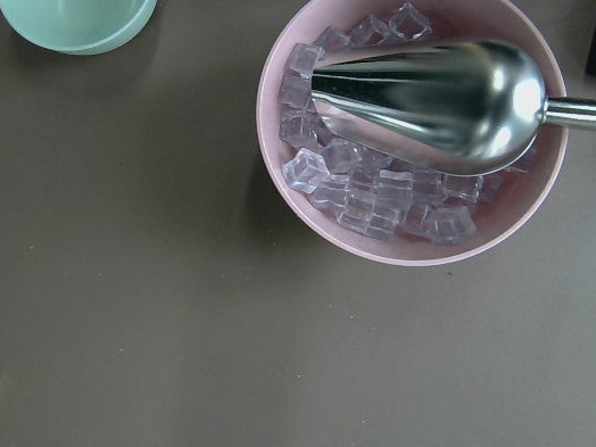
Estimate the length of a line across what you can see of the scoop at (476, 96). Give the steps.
Real span ≈ 8.5 cm
Endpoints: (470, 40), (485, 173)
Span in pixels = √((485 - 470)² + (173 - 40)²) = 134 px
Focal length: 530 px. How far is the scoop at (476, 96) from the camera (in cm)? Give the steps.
Distance = focal length · real span / span in pixels = 530 · 8.5 / 134 = 33.6 cm
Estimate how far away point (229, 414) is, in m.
0.417
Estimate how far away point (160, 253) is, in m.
0.439
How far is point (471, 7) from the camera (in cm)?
36.5
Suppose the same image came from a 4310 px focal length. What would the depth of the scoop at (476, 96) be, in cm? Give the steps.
Distance = focal length · real span / span in pixels = 4310 · 8.5 / 134 = 273.4 cm
